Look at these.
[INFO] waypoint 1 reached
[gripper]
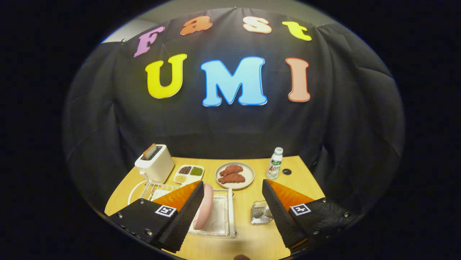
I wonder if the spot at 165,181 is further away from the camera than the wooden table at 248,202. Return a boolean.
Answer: True
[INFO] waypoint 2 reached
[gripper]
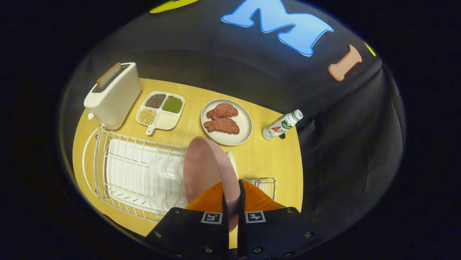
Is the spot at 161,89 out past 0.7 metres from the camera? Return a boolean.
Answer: False
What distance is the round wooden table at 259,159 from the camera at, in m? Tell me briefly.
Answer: Around 0.433 metres.
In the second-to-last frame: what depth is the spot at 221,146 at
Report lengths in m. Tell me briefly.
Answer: Close to 0.702 metres.
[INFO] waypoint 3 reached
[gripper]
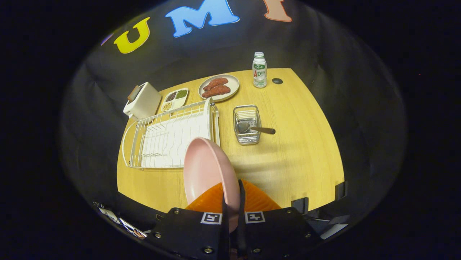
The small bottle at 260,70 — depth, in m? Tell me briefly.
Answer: The depth is 0.387 metres.
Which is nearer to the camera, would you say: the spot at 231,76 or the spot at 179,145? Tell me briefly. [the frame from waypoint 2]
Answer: The spot at 179,145 is in front.
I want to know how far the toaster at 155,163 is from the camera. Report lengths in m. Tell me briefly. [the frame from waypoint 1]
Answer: Close to 0.459 metres.
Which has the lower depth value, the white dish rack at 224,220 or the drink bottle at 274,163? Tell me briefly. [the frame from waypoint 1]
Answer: The white dish rack is closer.
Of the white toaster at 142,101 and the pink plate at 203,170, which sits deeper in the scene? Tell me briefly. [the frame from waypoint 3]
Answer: The more distant is the white toaster.
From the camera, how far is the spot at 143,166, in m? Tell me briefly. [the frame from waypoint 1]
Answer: Somewhere near 0.402 metres.
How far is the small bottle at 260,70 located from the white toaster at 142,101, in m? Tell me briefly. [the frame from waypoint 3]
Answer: 0.563 metres or so.
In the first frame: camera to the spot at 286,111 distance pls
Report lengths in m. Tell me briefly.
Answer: Roughly 0.588 metres.
